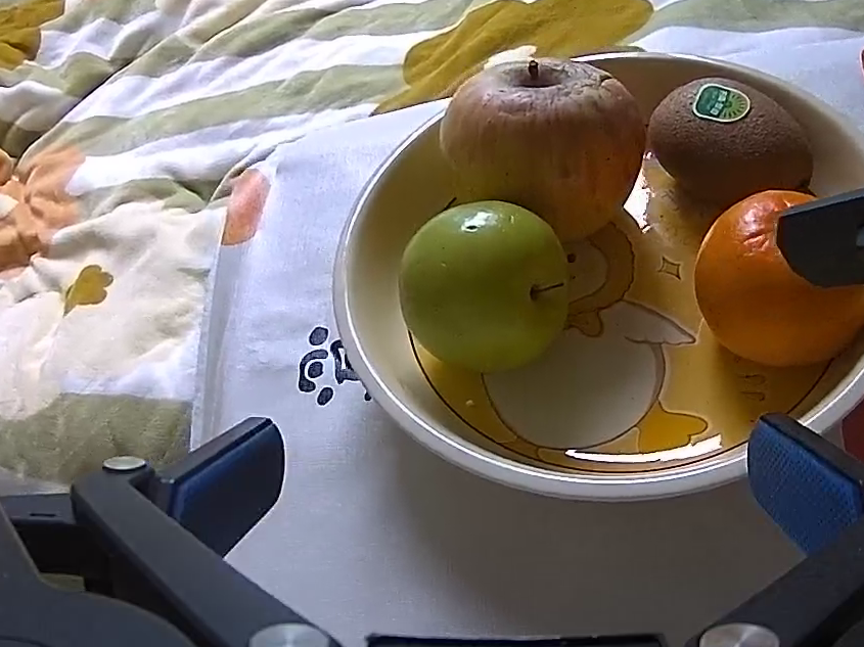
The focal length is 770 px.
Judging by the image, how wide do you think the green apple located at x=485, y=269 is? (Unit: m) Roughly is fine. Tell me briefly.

0.05 meters or so.

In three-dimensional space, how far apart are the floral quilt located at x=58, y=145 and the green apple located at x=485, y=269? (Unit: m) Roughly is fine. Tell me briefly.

Around 0.80 meters.

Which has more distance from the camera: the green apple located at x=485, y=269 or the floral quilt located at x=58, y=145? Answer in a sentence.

The floral quilt is farther.

